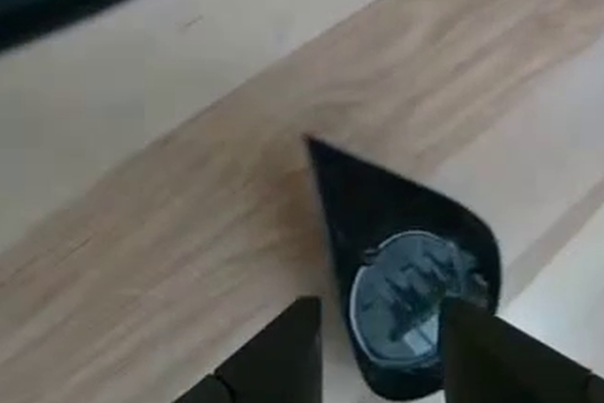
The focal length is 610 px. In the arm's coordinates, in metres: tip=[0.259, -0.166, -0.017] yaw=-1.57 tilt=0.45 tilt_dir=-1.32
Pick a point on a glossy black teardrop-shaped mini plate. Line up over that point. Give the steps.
Glossy black teardrop-shaped mini plate: pixel (405, 285)
Going straight down, the gripper lands at: (291, 260)
Error right in the image ~ 0.027 m
Error up in the image ~ -0.008 m
Image right, in the arm's axes = (cos(yaw), sin(yaw)) = (cos(-1.57), sin(-1.57)) = (0.001, -1.000)
Image up, in the arm's axes = (-sin(yaw), cos(yaw)) = (1.000, 0.001)
Move = error right * image right + error up * image up = 0.027 * (0.001, -1.000) + (-0.008) * (1.000, 0.001) = (-0.008, -0.027) m
New position = tip + move = (0.259, -0.166) + (-0.008, -0.027) = (0.251, -0.193) m
Distance to move = sqrt((-0.008)**2 + (-0.027)**2) = 0.028 m
Lined up before the move (within 0.02 m)? 0.028 >= 0.02, so no
